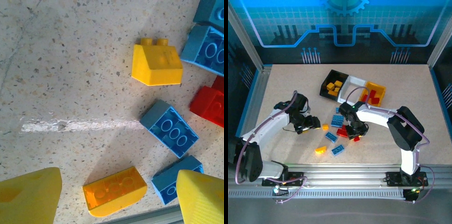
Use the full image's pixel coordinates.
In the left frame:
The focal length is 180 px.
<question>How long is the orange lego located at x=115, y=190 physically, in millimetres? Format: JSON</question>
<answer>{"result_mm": 64}</answer>
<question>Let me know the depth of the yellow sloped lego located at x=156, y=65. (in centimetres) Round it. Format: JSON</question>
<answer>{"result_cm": 14}</answer>
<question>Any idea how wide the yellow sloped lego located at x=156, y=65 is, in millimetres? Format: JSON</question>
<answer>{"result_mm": 41}</answer>
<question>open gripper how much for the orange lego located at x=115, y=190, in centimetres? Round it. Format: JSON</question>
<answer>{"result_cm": 4}</answer>
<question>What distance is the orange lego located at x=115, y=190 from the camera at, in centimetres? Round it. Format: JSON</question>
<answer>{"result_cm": 19}</answer>
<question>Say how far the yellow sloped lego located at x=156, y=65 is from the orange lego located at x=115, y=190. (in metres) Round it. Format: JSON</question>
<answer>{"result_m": 0.13}</answer>
